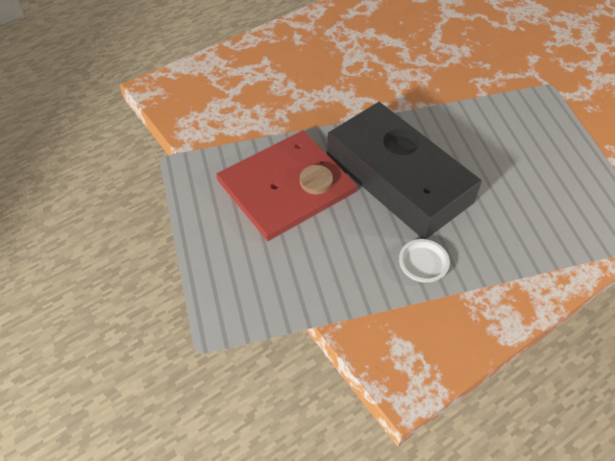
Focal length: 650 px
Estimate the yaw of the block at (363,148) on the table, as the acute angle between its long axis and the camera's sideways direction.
50°
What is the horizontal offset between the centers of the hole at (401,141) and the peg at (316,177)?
11.2 centimetres
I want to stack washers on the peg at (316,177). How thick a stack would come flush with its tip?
0.8 centimetres
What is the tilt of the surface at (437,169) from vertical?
90°
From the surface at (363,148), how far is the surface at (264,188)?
13.1 centimetres
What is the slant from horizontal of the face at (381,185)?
89°
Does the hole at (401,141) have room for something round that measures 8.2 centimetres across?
no
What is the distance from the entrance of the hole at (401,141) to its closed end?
1.3 centimetres
